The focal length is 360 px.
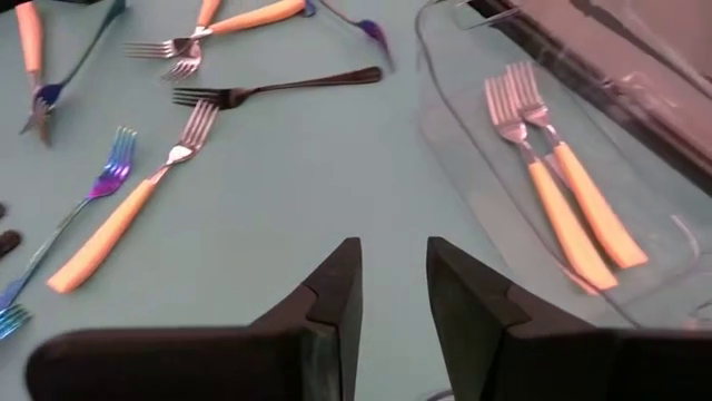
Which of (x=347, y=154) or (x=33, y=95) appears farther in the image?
(x=33, y=95)

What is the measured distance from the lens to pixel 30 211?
32.7cm

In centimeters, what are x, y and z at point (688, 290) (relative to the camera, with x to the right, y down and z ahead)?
(25.1, 6.7, 26.8)

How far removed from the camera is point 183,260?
0.302 metres

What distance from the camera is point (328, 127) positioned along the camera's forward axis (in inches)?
13.80

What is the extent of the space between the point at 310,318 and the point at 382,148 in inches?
11.28

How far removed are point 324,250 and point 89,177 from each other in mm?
238

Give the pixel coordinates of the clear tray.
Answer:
(467, 212)

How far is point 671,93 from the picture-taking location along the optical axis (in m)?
0.335

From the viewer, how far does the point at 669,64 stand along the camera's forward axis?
0.349m

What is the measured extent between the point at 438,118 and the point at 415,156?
4.7cm

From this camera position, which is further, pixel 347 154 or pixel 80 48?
pixel 80 48

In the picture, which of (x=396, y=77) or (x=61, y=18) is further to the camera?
(x=61, y=18)

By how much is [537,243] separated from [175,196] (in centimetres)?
31.5

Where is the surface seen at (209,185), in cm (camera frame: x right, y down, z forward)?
(-13.1, -1.4, 33.1)

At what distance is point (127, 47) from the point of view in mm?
410

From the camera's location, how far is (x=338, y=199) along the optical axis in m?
0.318

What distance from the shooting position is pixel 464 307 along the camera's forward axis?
76 millimetres
